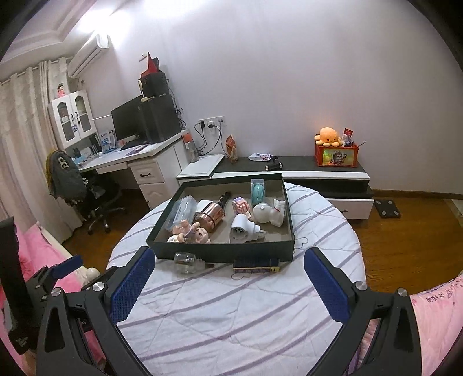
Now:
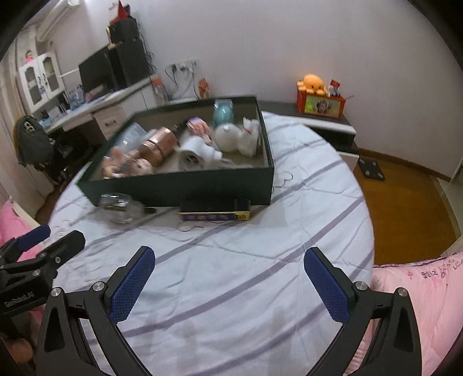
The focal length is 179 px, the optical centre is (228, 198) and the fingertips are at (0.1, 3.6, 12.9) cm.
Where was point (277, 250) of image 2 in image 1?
[296, 290]
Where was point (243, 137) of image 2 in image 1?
[273, 214]
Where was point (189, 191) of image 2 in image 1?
[239, 254]
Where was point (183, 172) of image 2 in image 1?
[236, 243]
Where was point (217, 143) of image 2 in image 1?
[255, 217]
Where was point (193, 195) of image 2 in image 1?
[241, 256]
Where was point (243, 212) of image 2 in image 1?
[275, 267]
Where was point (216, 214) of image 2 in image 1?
[257, 269]
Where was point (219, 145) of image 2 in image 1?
[257, 218]
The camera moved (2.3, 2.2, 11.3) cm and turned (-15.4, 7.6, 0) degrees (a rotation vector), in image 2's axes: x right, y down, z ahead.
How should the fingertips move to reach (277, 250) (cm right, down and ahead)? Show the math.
Same point in image 1: (296, 290)
Lens distortion: too large to triangulate
Depth by eye ≈ 16.6 cm
Right of the camera ≈ 4.9 cm
Down from the camera ≈ 5.2 cm
Offset = (right, down, depth) - fingertips = (4.9, 5.2, 16.6) - (0.1, 3.6, 12.9) = (4.8, 1.6, 3.7) cm
Is that point where the fingertips would close? no
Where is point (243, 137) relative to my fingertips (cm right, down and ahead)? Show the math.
Same point in image 1: (273, 214)
Lens distortion: too large to triangulate
Depth by eye ≈ 23.6 cm
Right of the camera ≈ 2.1 cm
Down from the camera ≈ -8.4 cm
Offset = (right, down, depth) - fingertips = (2.1, -8.4, 23.6) - (0.1, 3.6, 12.9) = (2.0, -12.0, 10.7) cm
Is that point where the fingertips would close? no
